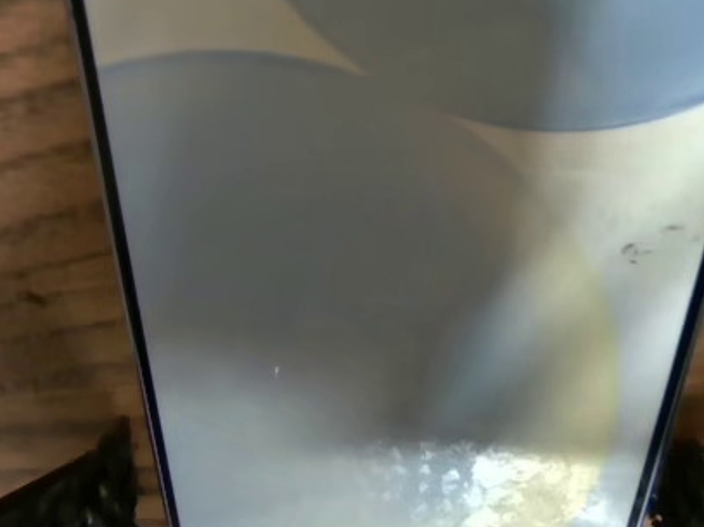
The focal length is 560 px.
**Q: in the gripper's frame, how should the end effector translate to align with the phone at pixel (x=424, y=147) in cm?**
right 0.3 cm / up 5.6 cm

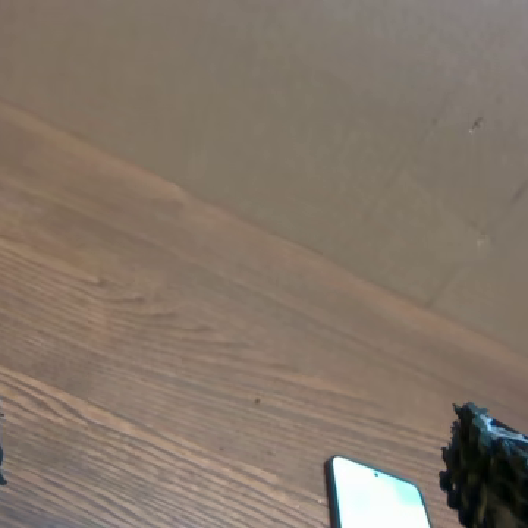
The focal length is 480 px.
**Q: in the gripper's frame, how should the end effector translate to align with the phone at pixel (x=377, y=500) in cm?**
right 10.0 cm / down 21.2 cm

